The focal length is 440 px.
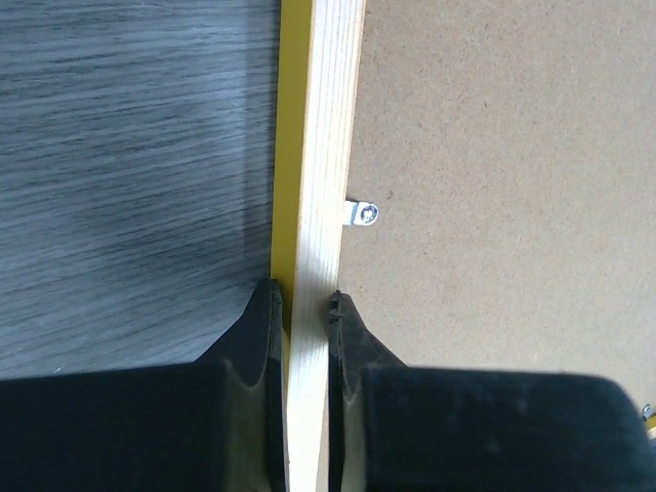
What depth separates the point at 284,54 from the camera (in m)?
0.122

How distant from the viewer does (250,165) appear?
0.133 meters

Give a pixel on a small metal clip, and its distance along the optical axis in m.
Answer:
(364, 212), 0.154 m

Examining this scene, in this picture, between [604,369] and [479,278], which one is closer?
[479,278]

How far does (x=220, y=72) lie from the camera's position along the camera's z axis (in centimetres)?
11.9

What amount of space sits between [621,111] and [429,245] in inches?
4.60

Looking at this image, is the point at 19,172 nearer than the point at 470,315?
Yes

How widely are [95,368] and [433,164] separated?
0.438 feet

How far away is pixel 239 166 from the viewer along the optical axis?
13.2 centimetres

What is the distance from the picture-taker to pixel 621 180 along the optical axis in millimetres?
224

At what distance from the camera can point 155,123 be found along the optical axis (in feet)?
0.382

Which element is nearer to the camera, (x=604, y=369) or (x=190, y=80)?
(x=190, y=80)

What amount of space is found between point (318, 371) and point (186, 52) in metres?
0.106

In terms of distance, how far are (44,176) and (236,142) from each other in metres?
0.050

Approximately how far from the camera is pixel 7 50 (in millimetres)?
97

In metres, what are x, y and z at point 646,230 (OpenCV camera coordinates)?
(0.181, -0.009, 0.251)

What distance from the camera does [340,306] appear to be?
122mm

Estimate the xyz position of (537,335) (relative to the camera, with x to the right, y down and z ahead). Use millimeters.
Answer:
(113, 48, 239)
